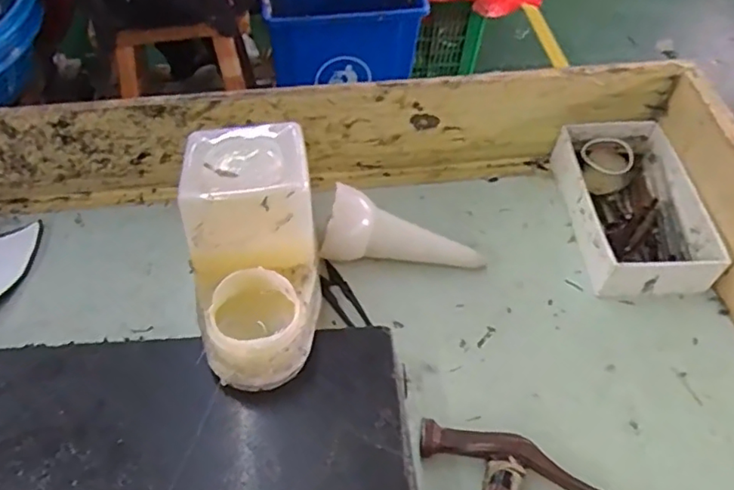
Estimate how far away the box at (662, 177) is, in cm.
56.3
